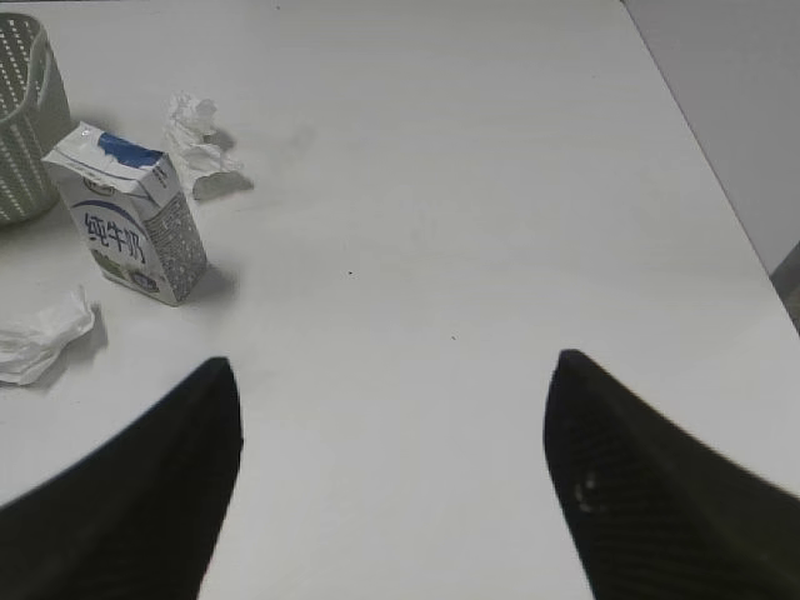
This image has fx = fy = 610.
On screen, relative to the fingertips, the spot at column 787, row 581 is lower.
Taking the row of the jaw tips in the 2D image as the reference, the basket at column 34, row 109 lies above it.
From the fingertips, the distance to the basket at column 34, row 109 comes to 17.0 in.
